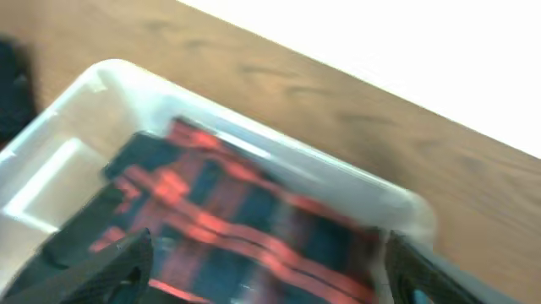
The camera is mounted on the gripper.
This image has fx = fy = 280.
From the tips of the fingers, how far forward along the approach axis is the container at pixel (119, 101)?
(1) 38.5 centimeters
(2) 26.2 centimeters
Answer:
2
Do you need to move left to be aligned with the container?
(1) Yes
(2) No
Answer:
1
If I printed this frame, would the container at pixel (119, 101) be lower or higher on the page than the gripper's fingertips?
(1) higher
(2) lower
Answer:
1
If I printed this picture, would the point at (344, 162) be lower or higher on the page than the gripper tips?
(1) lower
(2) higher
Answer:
2
